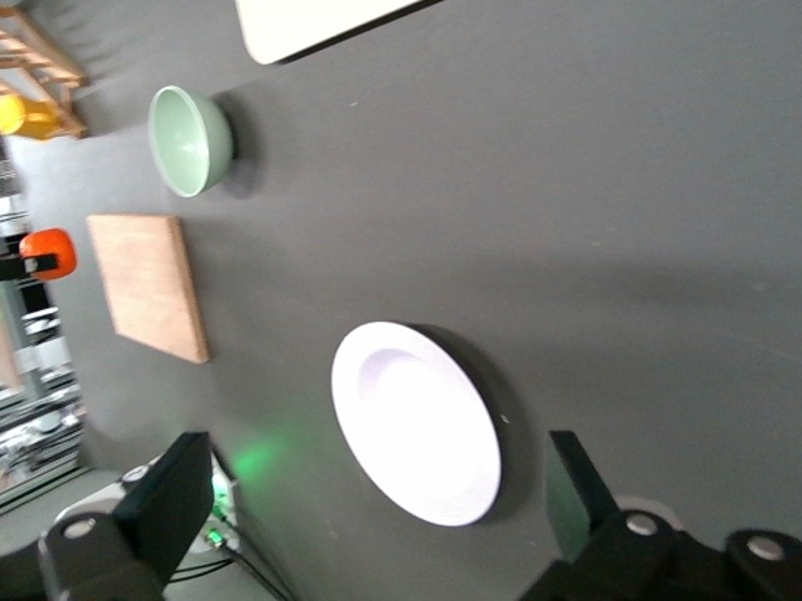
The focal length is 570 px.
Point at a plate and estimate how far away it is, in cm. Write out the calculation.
Location: (416, 423)
Opposite edges: (366, 324), (465, 523)
Size in the image = sqrt((465 - 366)^2 + (523 - 324)^2) = 222 px
True size: about 21.6 cm
Distance from the camera = focal length * true size / size in the image = 570 * 21.6 / 222 = 55.5 cm
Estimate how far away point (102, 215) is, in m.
1.033
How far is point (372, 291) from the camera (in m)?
0.614
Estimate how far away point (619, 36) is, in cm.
38.0
